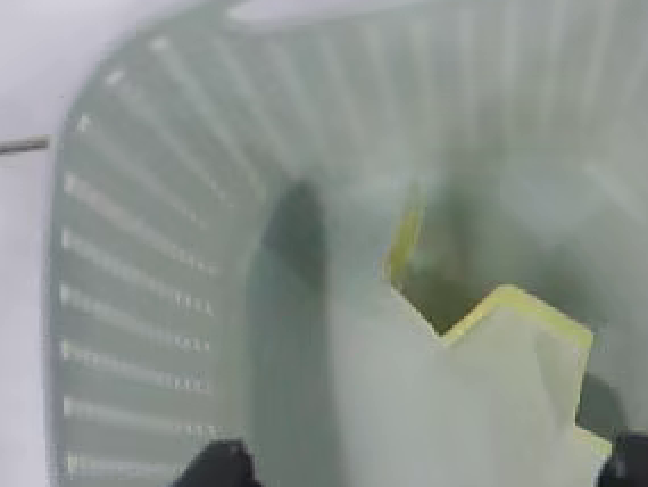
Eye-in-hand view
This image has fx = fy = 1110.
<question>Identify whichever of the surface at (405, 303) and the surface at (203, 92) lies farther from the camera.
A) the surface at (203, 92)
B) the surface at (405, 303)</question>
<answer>B</answer>
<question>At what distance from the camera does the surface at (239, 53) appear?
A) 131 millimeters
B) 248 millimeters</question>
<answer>B</answer>
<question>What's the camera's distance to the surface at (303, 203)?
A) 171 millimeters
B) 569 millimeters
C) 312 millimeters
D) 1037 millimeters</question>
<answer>C</answer>
